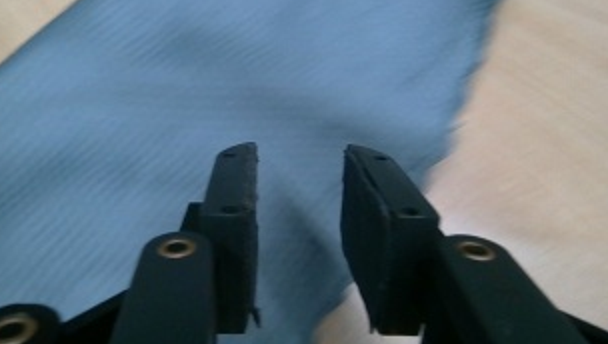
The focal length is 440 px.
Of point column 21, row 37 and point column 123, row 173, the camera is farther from point column 21, row 37.
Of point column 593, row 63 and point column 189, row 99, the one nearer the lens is point column 189, row 99.
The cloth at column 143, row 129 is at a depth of 12 centimetres.
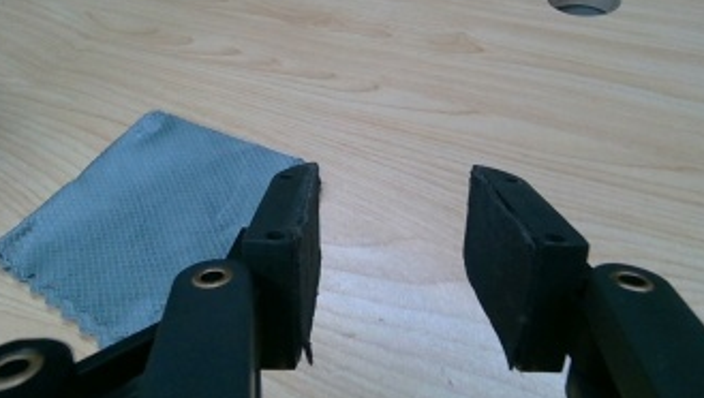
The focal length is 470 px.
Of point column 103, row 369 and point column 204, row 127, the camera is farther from point column 204, row 127.
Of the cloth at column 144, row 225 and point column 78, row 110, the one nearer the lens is the cloth at column 144, row 225.
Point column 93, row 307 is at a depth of 21 centimetres.
